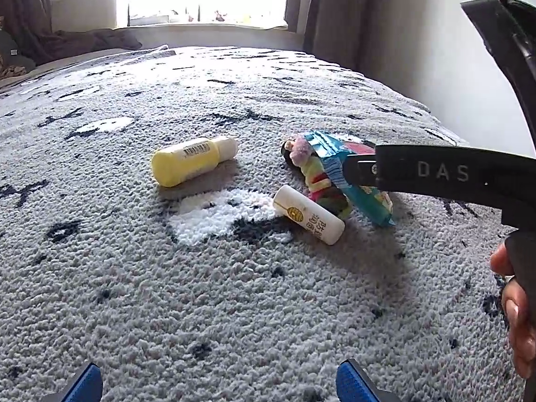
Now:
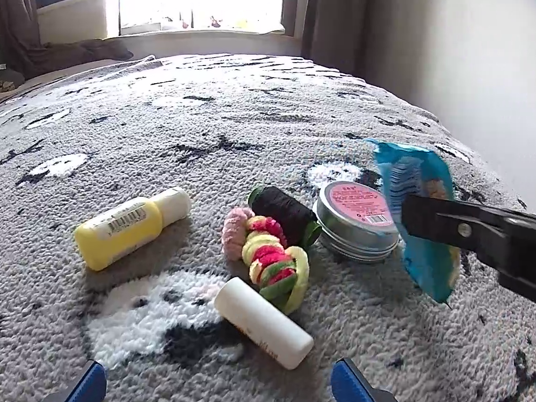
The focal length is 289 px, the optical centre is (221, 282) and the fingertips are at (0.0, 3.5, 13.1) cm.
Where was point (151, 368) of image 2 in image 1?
[225, 243]
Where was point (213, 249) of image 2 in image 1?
[258, 178]
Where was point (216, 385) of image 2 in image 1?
[275, 256]
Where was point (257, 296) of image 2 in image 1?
[304, 196]
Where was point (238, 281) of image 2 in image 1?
[289, 187]
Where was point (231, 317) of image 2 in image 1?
[286, 208]
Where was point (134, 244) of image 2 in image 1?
[200, 168]
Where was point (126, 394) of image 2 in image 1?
[208, 260]
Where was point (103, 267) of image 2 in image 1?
[176, 183]
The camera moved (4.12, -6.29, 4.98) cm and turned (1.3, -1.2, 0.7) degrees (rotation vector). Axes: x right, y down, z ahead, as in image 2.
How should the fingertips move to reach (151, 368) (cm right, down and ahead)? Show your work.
Match in image 1: (225, 243)
Lens distortion: small
Without the rotation = (225, 243) rotated by (-1.3, 1.2, -0.7) degrees = (231, 250)
Disparity in y = 250 - 368 = -118 px
Pixels from centre = 250 - 282 = -32 px
Depth = (focal length * move down - pixels from centre * move ahead) / disparity = (289 * (-6.29) - (-32) * 4.98) / (-118) = (-1817.81 - (-159.36)) / (-118) = -1658.45 / (-118) = 14.1 cm
Right of the camera ≈ -3.6 cm
Down from the camera ≈ 4.4 cm
From the fingertips = (right, down, depth) - fingertips = (-3.6, 4.4, 14.1) - (0.0, 3.5, 13.1) = (-3.6, 0.9, 1.0) cm
Is that point where the fingertips would close? maybe
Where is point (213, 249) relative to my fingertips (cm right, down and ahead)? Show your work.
Match in image 1: (258, 178)
Lens distortion: too large to triangulate
Depth ≈ 18.8 cm
Right of the camera = (x - centre x) * depth / focal length = (213 - 221) * 18.8 / 289 = -0.5 cm
Down from the camera = (y - centre y) * depth / focal length = (249 - 282) * 18.8 / 289 = -2.1 cm
From the fingertips = (right, down, depth) - fingertips = (-0.5, -2.1, 18.8) - (0.0, 3.5, 13.1) = (-0.5, -5.6, 5.7) cm
Is that point where the fingertips would close? no
